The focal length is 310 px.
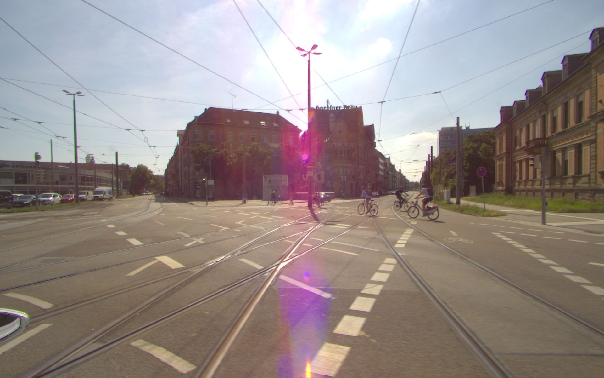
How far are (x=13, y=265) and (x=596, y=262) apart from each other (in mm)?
12822

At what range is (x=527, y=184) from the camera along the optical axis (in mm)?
39252

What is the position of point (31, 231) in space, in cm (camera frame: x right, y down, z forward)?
(-1088, 142, 1240)

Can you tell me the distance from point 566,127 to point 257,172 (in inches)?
2138

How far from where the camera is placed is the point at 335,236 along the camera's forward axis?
10539 mm

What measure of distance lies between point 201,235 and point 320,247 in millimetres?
4822

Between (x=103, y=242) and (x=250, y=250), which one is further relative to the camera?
(x=103, y=242)

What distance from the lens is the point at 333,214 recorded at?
21.5m

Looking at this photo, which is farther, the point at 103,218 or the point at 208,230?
the point at 103,218

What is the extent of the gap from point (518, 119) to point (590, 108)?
59.5 feet

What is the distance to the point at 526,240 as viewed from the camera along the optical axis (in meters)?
10.1

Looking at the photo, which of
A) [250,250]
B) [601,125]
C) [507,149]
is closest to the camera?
[250,250]

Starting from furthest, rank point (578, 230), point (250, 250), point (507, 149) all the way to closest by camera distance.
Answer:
point (507, 149) > point (578, 230) > point (250, 250)

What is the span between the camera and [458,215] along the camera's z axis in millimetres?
20535

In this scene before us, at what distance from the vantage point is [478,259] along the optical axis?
6.95 metres

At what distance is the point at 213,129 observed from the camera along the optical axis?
6613 centimetres

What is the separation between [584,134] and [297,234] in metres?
28.7

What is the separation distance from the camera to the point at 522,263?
6.63 meters

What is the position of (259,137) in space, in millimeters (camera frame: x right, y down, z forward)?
(-9880, -12564, 70631)

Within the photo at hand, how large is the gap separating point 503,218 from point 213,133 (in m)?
59.0

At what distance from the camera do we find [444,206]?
29.8m

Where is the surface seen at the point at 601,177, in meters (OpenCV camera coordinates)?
(21.40, -1.18, 22.14)

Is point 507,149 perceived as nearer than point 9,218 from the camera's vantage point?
No
